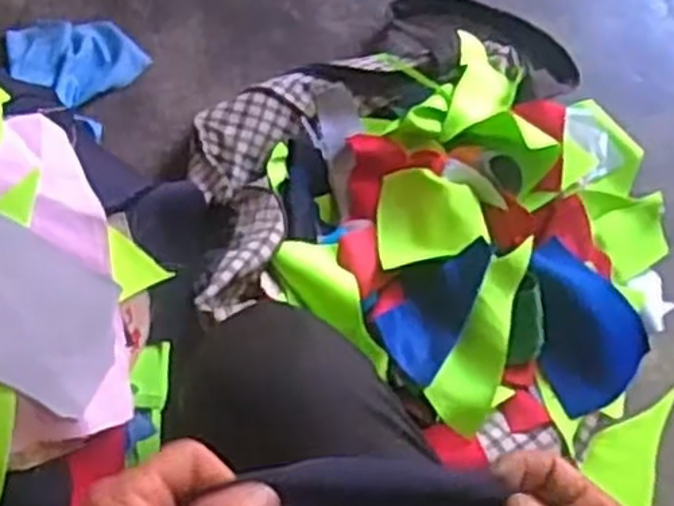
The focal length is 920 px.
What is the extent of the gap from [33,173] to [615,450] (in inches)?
25.19

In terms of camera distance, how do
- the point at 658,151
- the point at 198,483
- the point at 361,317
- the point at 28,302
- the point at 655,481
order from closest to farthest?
the point at 198,483
the point at 28,302
the point at 361,317
the point at 655,481
the point at 658,151

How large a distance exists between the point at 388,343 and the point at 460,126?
25.1 centimetres

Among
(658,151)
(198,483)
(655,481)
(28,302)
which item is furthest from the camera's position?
(658,151)

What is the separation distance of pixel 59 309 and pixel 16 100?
12.7cm

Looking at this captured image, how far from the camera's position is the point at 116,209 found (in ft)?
1.547

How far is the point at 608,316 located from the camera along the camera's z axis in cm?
88.5

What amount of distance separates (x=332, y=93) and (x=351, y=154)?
0.072m

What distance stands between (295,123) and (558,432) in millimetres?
392

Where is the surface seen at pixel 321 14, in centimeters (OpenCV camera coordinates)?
(-1.9, -27.9, 106.5)

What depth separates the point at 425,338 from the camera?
0.828m

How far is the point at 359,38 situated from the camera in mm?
1063

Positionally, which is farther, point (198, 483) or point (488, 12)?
point (488, 12)

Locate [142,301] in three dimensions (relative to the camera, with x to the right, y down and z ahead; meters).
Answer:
(-0.107, 0.027, 0.496)

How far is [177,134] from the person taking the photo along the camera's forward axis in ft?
3.246

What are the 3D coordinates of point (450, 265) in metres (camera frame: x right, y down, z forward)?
(0.100, 0.010, 0.833)

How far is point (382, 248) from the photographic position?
0.864 meters

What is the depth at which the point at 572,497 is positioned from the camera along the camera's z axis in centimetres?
44.7

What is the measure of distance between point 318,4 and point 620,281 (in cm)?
45.7

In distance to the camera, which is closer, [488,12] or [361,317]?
[361,317]

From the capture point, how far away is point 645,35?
110.4cm

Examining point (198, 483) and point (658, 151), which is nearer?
point (198, 483)

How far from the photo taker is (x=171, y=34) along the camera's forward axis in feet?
3.395
